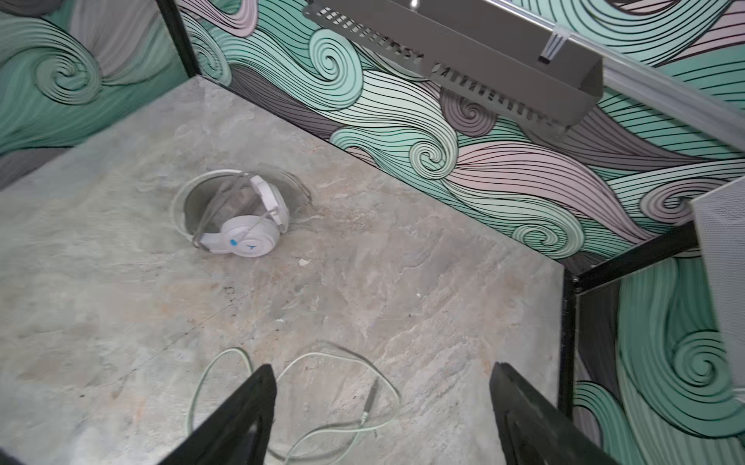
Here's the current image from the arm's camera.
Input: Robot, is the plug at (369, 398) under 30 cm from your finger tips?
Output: no
